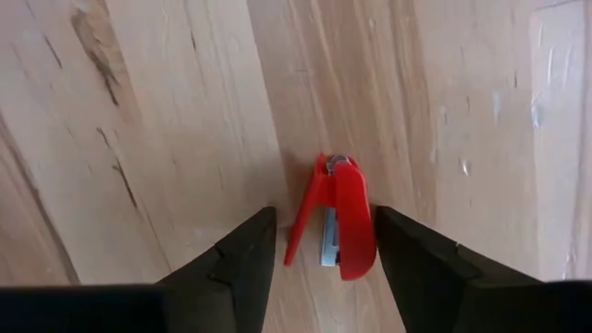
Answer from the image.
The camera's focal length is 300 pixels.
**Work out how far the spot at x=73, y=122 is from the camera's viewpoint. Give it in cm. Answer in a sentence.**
The z-distance from the camera to the spot at x=73, y=122 is 10.7 cm.

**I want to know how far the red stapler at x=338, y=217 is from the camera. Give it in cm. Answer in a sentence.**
The red stapler at x=338, y=217 appears at a camera distance of 9.8 cm.

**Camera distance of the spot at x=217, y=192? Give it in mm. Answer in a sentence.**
The spot at x=217, y=192 lies at roughly 113 mm from the camera.

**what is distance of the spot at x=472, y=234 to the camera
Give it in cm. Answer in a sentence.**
The range from the camera to the spot at x=472, y=234 is 11.6 cm.

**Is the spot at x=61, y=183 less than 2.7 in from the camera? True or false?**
False.

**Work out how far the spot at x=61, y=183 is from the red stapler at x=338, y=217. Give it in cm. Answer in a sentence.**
The red stapler at x=338, y=217 lies at a distance from the spot at x=61, y=183 of about 10.5 cm.

